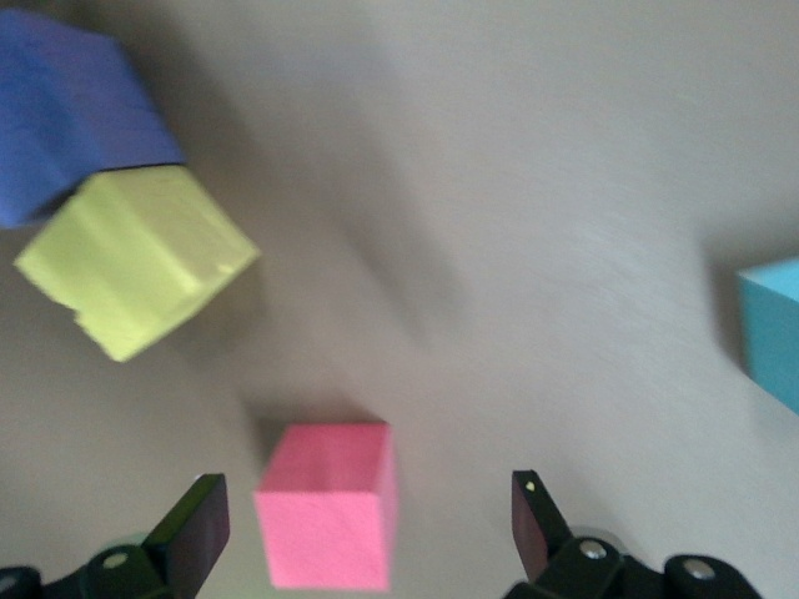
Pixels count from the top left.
How far forward along the gripper's axis does the red block near 326,496 sit relative to the gripper's fingertips? Measure in inches.
Answer: About 2 in.
Along the direction of approach, how far does the blue block near 769,287 lie ahead of the tips? Measure in inches.
Answer: The blue block near 769,287: 2 in.
what move, relative to the hand itself, reaches the yellow block near 140,248
Measure in inches.
Answer: You'd move 4 in left, 3 in up and 1 in forward.
Is the blue block near 769,287 positioned to the left or right of the gripper in this frame?
Answer: Easy: right.
Relative to my fingertips, how far to the side is the red block near 326,496? Measure in inches.
Answer: It's 1 in left.
